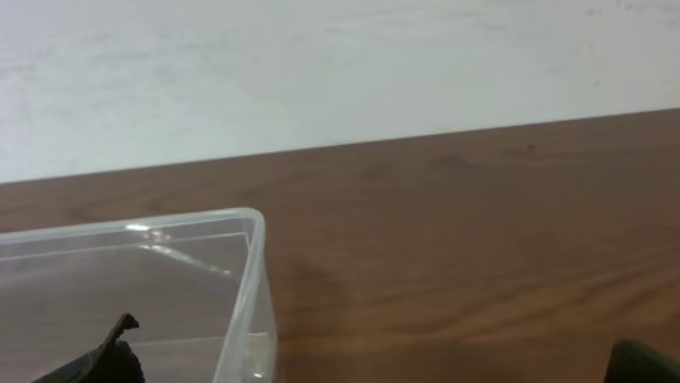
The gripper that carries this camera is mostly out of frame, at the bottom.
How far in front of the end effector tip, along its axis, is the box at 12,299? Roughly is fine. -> 0.19 m.
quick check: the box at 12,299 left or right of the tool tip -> Left.
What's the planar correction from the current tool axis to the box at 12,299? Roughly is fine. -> Left by 0.24 m, down by 0.12 m.
